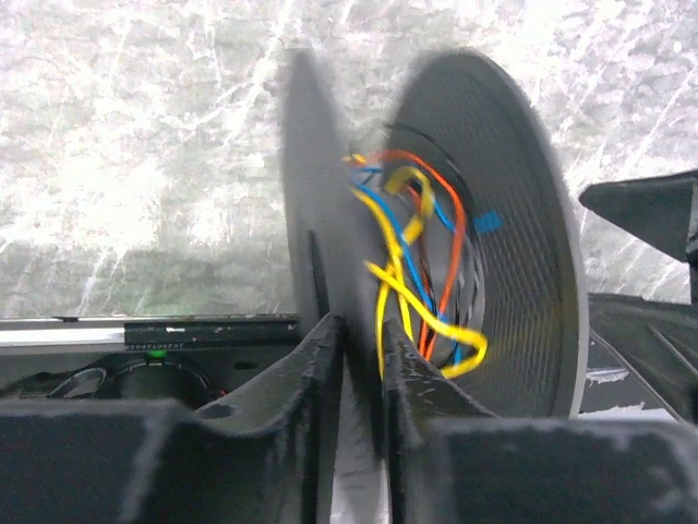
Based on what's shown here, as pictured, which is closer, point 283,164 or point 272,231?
point 283,164

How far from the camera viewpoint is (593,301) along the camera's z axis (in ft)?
0.649

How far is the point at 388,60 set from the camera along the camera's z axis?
28.1 cm

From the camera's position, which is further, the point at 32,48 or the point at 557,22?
the point at 557,22

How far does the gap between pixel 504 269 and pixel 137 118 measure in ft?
0.677

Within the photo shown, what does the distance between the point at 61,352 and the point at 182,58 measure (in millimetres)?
183

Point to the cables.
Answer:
[409,262]

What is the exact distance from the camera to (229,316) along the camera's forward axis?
32.0 cm

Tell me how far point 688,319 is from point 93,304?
0.310 meters

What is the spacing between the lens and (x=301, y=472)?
67 millimetres

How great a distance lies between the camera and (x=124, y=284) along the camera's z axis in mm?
292

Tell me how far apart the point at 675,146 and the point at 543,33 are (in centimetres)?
17.1

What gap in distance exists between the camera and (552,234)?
148mm

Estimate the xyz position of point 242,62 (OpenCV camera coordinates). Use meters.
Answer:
(-0.057, -0.108, 0.260)

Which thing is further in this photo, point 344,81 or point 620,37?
point 620,37

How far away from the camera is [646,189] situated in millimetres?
237

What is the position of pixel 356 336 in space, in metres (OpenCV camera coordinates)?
(0.002, 0.021, 0.133)

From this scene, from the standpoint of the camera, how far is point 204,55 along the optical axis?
254 millimetres
